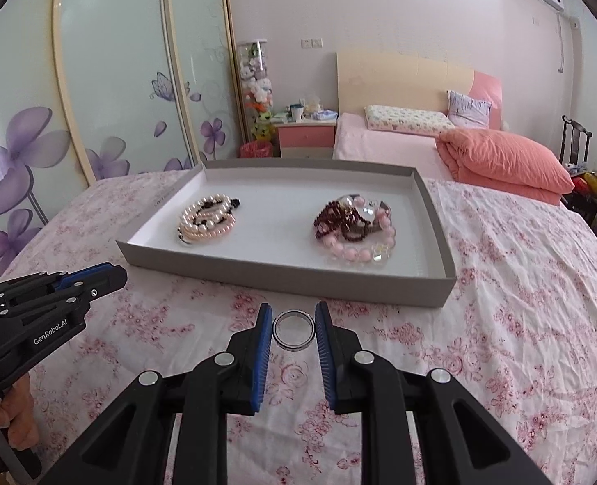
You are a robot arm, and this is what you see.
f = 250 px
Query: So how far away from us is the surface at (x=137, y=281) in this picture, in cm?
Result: around 22.6 centimetres
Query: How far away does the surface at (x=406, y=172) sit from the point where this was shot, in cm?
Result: around 31.7 centimetres
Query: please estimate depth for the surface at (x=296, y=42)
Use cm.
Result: around 162.7 centimetres
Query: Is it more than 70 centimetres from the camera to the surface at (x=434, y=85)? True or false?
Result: true
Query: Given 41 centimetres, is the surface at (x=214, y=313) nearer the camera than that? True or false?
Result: true
